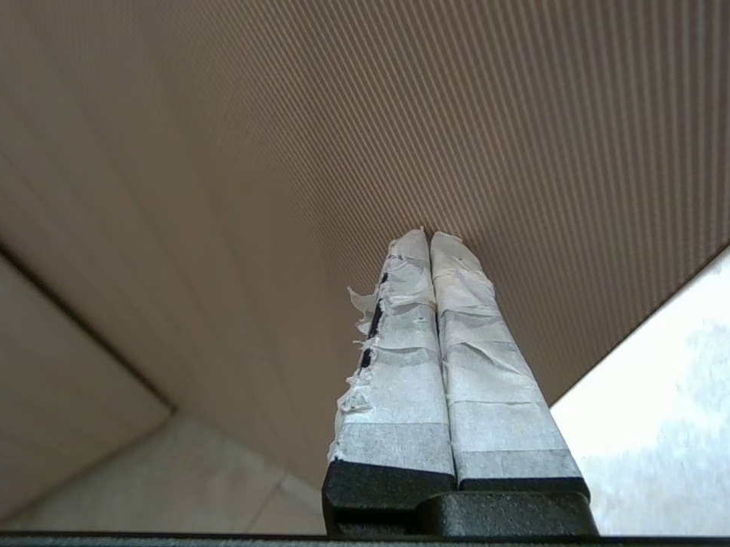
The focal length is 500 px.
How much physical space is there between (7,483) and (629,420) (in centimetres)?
97.1

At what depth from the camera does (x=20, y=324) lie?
0.49m

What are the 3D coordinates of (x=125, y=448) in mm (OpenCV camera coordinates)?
(-397, 292, 827)

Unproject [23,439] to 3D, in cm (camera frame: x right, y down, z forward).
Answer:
(-42.7, 20.9, 62.6)

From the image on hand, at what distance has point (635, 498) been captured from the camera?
77.8 cm

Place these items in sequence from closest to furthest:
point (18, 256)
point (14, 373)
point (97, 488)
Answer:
point (18, 256) < point (14, 373) < point (97, 488)

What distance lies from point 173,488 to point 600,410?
0.74 meters

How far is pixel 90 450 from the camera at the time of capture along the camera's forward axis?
0.74 metres

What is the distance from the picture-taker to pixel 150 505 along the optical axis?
781 millimetres

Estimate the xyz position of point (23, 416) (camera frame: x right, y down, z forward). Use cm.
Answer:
(-40.5, 17.1, 59.5)

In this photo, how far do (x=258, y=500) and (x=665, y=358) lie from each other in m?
0.78

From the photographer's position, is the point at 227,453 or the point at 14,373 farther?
the point at 227,453

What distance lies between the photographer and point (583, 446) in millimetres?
824

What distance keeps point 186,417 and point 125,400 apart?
0.572 feet

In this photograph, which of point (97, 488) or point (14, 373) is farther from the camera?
point (97, 488)

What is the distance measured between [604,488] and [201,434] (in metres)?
0.68

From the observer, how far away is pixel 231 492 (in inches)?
31.21

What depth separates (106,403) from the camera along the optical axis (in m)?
0.67

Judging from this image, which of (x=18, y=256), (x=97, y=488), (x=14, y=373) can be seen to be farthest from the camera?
(x=97, y=488)

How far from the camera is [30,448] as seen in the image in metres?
0.65

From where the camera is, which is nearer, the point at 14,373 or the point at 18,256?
the point at 18,256

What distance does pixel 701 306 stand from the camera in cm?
97.1

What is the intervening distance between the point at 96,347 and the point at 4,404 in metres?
0.11
